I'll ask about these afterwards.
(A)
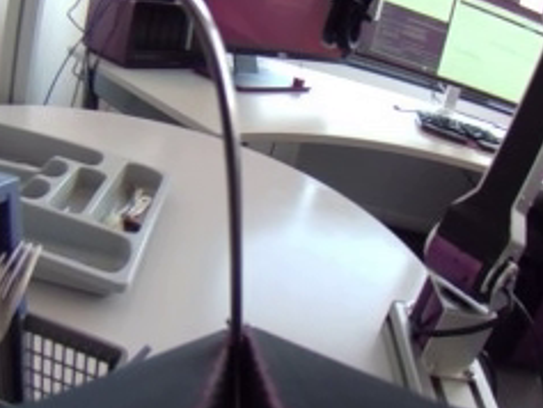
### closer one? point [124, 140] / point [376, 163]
point [124, 140]

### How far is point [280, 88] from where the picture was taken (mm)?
1540

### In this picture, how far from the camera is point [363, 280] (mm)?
645

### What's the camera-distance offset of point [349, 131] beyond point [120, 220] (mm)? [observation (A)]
726

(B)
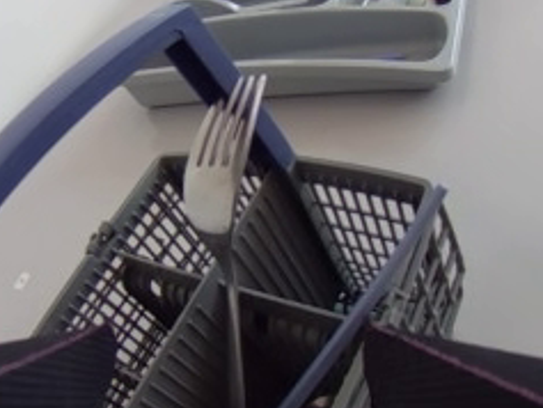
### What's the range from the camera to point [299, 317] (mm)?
190

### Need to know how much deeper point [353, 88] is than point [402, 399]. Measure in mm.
326

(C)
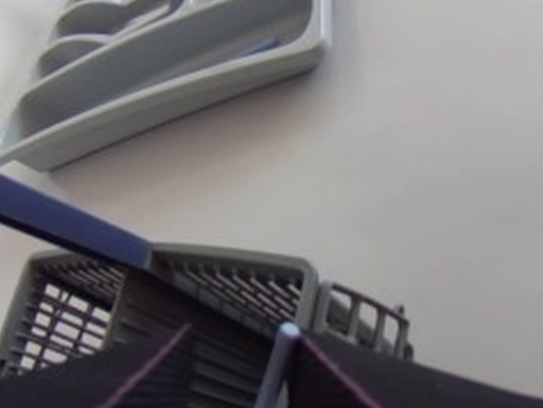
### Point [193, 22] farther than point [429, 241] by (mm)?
154

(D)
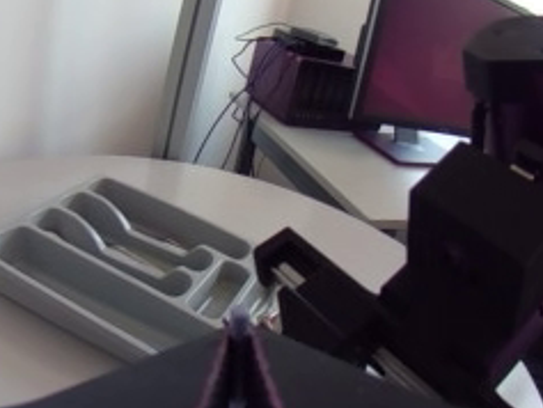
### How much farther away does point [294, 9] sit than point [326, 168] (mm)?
922

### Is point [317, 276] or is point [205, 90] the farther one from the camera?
point [205, 90]

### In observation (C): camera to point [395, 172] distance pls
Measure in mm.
280

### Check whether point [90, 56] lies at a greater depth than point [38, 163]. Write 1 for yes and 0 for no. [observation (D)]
1

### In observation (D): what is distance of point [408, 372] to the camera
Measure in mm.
168

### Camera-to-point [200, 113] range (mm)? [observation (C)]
402

